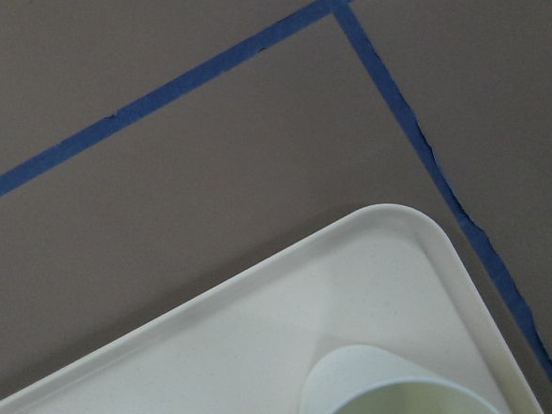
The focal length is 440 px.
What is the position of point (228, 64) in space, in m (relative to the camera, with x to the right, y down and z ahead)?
(-0.025, -0.076, 0.232)

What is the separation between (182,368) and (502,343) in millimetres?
159

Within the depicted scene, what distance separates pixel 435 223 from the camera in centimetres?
21.6

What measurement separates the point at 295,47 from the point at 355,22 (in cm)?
3.5

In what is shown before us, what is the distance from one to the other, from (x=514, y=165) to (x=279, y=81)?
132 millimetres

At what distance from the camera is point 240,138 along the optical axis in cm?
23.0

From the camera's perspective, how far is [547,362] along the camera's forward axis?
0.739 feet

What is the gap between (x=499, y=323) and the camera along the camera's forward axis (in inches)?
8.89

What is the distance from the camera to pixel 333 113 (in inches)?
9.13

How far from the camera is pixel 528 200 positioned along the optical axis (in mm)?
231

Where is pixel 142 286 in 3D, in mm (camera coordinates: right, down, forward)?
(-69, 41, 223)

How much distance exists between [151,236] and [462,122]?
17.4 centimetres

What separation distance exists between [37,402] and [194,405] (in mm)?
79

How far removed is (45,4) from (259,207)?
158 mm

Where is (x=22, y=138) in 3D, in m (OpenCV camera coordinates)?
(-0.133, -0.036, 0.227)

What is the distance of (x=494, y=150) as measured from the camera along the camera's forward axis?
0.232 metres

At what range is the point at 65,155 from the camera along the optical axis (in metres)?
0.227

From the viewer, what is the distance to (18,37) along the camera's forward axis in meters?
0.230
